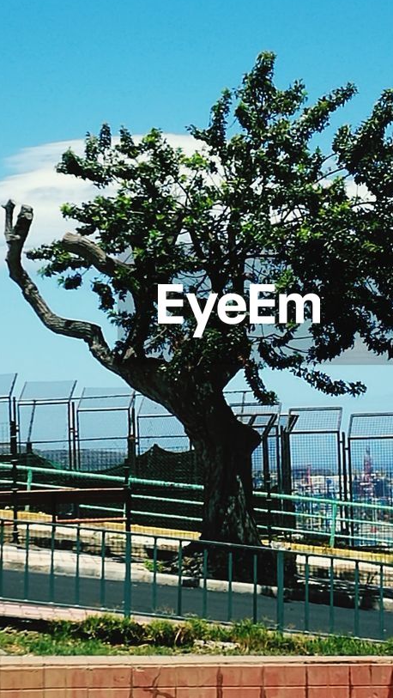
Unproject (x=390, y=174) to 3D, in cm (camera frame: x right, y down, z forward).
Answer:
(338, -302, 2146)

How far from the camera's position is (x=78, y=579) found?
14.4m

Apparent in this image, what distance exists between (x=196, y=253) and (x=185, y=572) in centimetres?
537

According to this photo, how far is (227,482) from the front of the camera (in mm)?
21546

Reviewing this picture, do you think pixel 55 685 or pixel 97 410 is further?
pixel 97 410

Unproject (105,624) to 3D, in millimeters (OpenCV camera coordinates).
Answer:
(-985, 2969, 13542)

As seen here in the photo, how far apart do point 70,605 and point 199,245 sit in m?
8.45

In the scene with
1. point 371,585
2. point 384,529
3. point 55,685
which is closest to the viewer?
point 55,685

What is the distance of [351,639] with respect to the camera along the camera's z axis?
13.1 m

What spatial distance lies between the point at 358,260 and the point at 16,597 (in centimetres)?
890

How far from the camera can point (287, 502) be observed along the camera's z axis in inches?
1027

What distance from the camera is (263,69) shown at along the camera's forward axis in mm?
21745

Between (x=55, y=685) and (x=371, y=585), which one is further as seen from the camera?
(x=371, y=585)

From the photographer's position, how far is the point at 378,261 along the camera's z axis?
21472 millimetres

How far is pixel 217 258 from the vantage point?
21252mm

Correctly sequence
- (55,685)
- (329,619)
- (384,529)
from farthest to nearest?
(384,529) → (329,619) → (55,685)

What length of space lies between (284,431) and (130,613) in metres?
12.6

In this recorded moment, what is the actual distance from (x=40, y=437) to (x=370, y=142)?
1090 cm

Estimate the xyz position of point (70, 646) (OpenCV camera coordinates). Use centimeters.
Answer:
(-119, 282, 1189)

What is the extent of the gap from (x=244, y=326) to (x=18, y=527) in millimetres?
5054

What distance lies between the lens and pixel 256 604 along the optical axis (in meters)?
14.4

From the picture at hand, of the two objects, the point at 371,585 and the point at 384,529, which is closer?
the point at 371,585

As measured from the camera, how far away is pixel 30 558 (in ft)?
57.4
